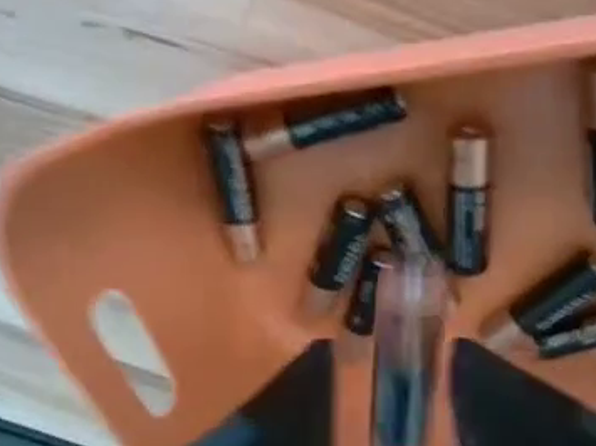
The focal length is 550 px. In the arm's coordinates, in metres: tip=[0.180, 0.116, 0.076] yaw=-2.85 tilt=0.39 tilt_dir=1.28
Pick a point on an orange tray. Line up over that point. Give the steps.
Orange tray: pixel (136, 218)
Where the gripper would land: (433, 169)
Gap right in the picture ≈ -0.082 m
Gap up in the picture ≈ -0.006 m
Picture right, in the arm's axes = (cos(yaw), sin(yaw)) = (cos(-2.85), sin(-2.85)) = (-0.958, -0.287)
Picture up, in the arm's axes = (-sin(yaw), cos(yaw)) = (0.287, -0.958)
Move = gap right × picture right + gap up × picture up = -0.082 × (-0.958, -0.287) + (-0.006) × (0.287, -0.958) = (0.077, 0.029) m
Goal = tip + move = (0.180, 0.116) + (0.077, 0.029) = (0.257, 0.145) m
Length of the move = √(0.077² + 0.029²) = 0.082 m
Lined up before moving (within 0.02 m)? 0.082 ≥ 0.02, so no
